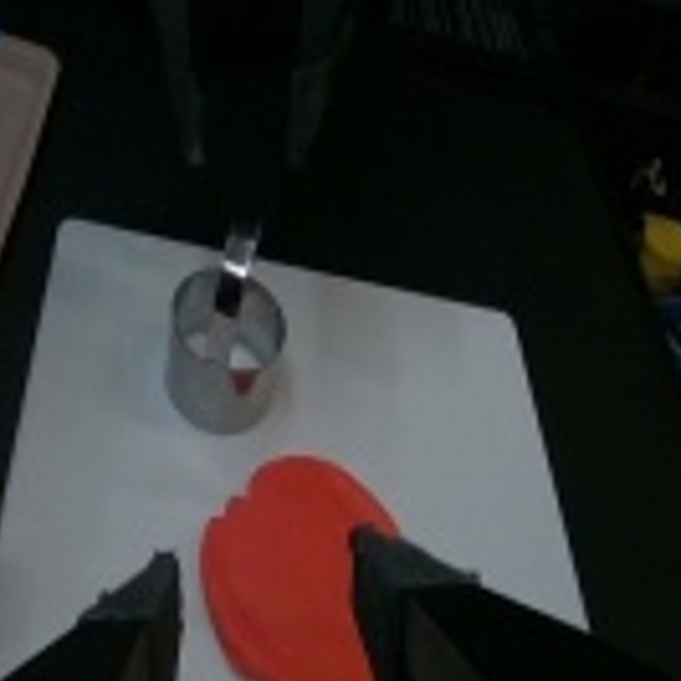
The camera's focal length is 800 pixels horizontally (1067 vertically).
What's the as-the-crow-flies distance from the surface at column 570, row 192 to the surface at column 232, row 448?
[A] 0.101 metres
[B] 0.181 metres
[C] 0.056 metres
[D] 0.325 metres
[D] 0.325 metres
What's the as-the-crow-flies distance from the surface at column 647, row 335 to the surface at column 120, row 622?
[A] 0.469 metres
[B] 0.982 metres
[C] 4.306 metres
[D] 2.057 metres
[A] 0.469 metres
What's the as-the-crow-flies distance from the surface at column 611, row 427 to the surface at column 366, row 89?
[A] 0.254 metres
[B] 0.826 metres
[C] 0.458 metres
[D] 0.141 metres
[A] 0.254 metres
